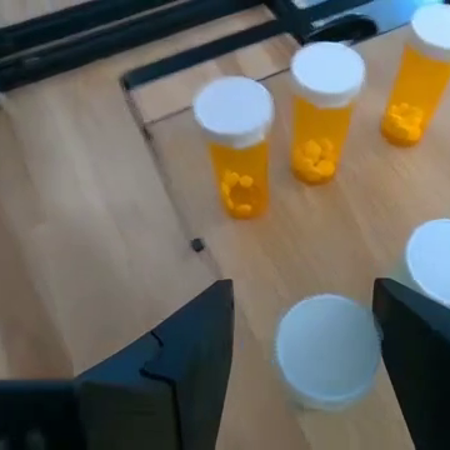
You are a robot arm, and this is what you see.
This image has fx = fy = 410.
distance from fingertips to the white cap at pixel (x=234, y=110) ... 68 mm
